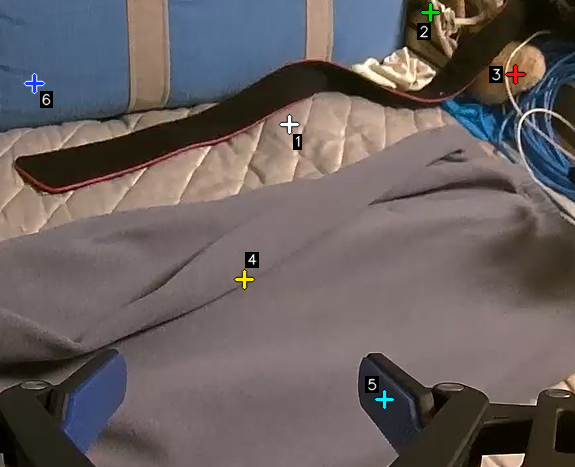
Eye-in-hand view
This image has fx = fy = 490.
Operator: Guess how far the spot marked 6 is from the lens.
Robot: 40.7 cm.
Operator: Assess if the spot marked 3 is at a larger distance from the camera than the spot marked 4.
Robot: Yes.
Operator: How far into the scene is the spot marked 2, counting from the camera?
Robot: 64.2 cm.
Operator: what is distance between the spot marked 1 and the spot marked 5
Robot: 41.5 cm.
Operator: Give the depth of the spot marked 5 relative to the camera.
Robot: 12.0 cm.
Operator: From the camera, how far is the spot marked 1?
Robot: 50.3 cm.
